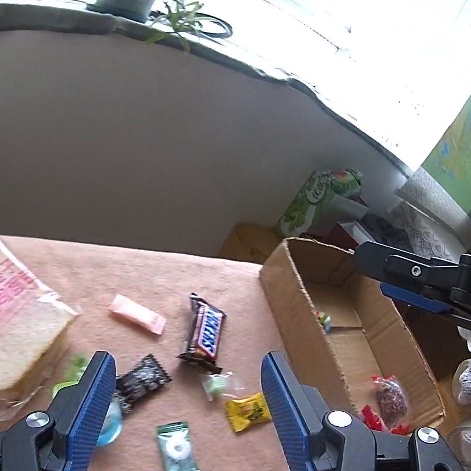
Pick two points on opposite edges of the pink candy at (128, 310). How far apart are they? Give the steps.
Real size ≈ 5.1 cm
Edges: (110, 302), (164, 326)
Size in pixels = √((164 - 110)² + (326 - 302)²) = 59 px
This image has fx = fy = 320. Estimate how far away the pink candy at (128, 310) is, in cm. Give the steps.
Distance from the camera = focal length × real size / size in pixels = 320 × 5.1 / 59 = 27.7 cm
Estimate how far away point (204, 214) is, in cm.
88.8
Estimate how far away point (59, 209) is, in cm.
73.7
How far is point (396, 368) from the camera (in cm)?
32.9
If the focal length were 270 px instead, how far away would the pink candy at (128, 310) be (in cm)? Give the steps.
Distance from the camera = focal length × real size / size in pixels = 270 × 5.1 / 59 = 23.3 cm
